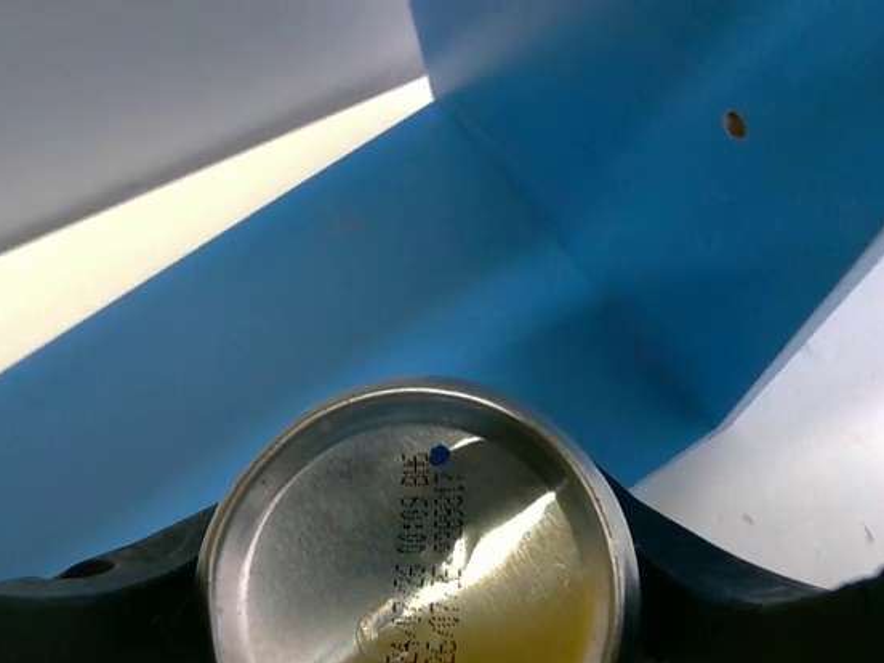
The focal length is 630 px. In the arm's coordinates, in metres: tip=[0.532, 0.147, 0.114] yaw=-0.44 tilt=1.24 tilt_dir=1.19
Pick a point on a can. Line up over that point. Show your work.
Can: pixel (420, 580)
Going straight down, the gripper lands at: (494, 513)
Error right in the picture ~ 0.011 m, ignoring height (the point only appears left of the landing spot because of the viewpoint)
Error up in the picture ~ -0.030 m
Picture right, in the arm's axes = (cos(yaw), sin(yaw)) = (cos(-0.44), sin(-0.44)) = (0.905, -0.426)
Picture up, in the arm's axes = (-sin(yaw), cos(yaw)) = (0.426, 0.905)
Move = error right * picture right + error up * picture up = 0.011 * (0.905, -0.426) + (-0.030) * (0.426, 0.905) = (-0.003, -0.032) m
Target = tip + move = (0.532, 0.147) + (-0.003, -0.032) = (0.529, 0.115) m
Distance to move = sqrt((-0.003)**2 + (-0.032)**2) = 0.032 m
Lined up before the move (within 0.02 m)? 0.032 >= 0.02, so no
